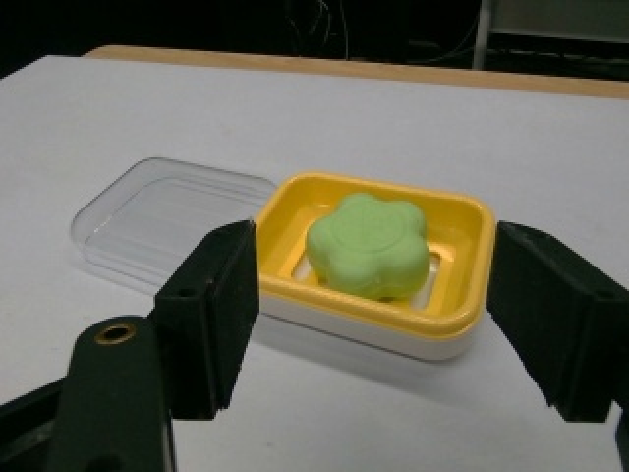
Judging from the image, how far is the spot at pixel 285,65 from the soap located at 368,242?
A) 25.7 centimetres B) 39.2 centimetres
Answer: B
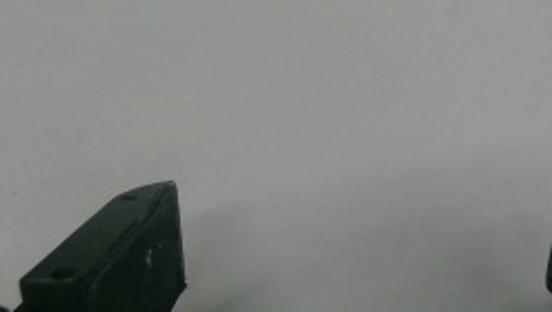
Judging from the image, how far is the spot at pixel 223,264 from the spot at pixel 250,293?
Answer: 1.2 centimetres
